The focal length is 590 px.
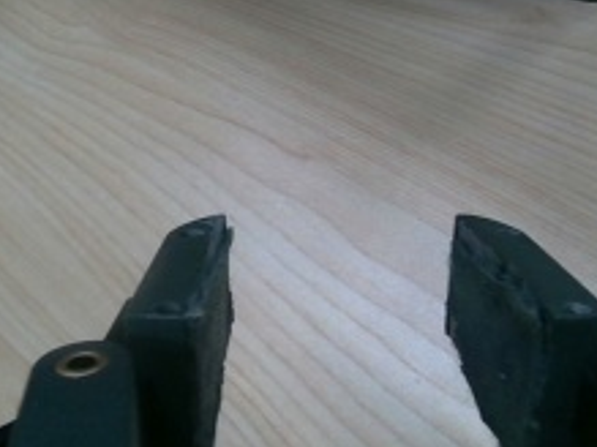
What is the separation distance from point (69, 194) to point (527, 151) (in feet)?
0.565

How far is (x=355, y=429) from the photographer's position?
163mm

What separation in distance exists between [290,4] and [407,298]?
0.483 feet

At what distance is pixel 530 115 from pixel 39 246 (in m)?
0.185

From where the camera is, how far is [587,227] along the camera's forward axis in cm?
17.3

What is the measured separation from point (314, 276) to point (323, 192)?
0.104 ft

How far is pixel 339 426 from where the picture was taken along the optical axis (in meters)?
0.164

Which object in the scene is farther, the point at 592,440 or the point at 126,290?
the point at 126,290

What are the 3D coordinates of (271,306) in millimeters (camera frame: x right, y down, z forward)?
(-9, 26, 188)

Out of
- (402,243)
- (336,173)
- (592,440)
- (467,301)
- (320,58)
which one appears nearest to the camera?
(592,440)

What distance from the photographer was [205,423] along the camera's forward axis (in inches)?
3.09

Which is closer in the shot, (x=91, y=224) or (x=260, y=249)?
(x=260, y=249)

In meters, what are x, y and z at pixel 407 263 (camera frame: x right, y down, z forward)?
(0.034, 0.012, 0.183)

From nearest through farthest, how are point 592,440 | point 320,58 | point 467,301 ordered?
1. point 592,440
2. point 467,301
3. point 320,58

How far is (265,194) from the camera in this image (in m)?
0.211

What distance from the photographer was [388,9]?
0.240m

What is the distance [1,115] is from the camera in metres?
0.274

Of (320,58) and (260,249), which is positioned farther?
(320,58)

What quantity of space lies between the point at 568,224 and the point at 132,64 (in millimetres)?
194

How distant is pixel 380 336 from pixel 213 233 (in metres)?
0.091

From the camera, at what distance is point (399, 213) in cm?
19.2

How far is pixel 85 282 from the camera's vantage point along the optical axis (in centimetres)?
21.3

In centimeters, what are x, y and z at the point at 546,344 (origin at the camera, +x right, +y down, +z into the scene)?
(3.0, 1.5, 7.2)
